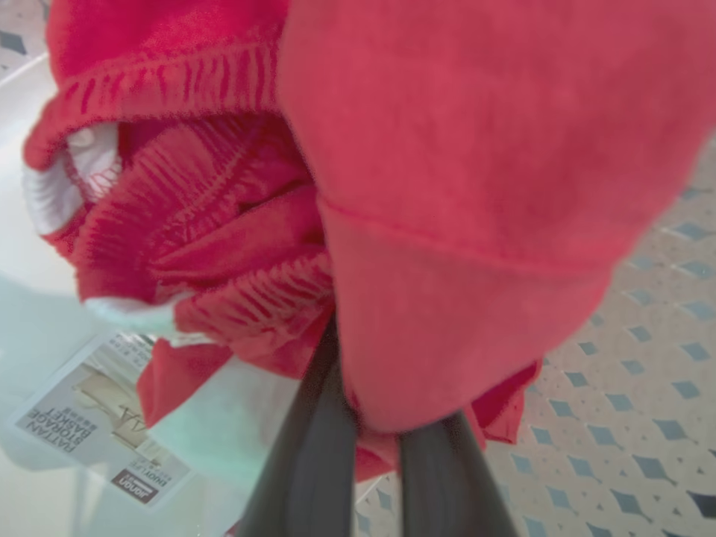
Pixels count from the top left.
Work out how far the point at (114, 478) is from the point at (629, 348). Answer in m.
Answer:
Roughly 0.195 metres.
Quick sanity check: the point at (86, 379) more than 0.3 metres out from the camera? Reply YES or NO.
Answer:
NO
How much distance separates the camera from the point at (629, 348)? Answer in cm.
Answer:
Depth: 11.6 centimetres.
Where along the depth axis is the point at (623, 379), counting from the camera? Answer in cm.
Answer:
About 11.9 centimetres from the camera.
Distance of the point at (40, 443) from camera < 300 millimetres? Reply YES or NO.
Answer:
YES
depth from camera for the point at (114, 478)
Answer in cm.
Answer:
14.4 centimetres from the camera.
